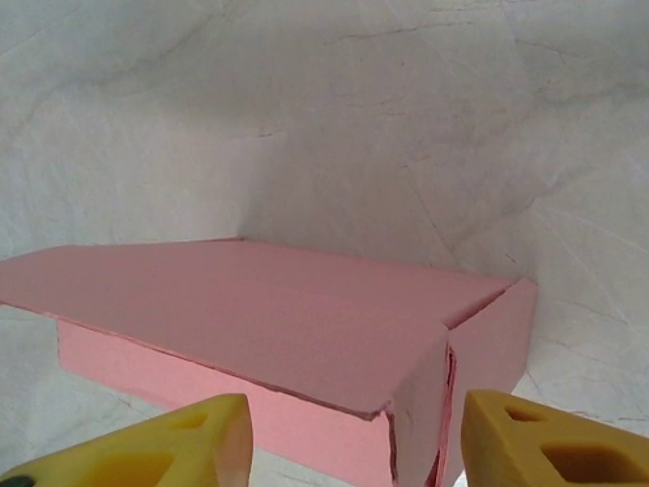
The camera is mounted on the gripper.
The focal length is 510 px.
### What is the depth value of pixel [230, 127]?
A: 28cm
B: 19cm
A

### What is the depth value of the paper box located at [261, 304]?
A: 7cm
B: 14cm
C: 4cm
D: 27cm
B

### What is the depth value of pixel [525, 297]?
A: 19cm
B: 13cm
A

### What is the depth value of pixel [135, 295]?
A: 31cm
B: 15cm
B

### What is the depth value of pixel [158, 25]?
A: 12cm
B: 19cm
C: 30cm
C

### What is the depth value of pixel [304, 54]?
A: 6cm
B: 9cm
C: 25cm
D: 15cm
C

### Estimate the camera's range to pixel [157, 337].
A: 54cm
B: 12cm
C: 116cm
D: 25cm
B

